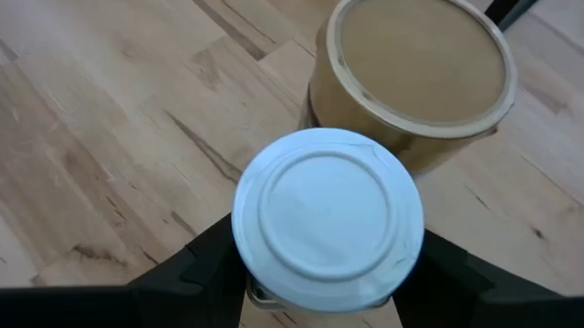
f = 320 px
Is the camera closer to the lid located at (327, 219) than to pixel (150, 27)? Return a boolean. True
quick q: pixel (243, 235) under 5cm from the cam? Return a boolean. False
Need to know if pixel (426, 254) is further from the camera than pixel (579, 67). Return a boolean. False
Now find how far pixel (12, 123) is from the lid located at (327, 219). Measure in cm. 21.0
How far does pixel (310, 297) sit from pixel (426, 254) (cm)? 2.9
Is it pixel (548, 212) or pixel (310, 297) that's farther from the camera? pixel (548, 212)
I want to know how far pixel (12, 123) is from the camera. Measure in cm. 18.6
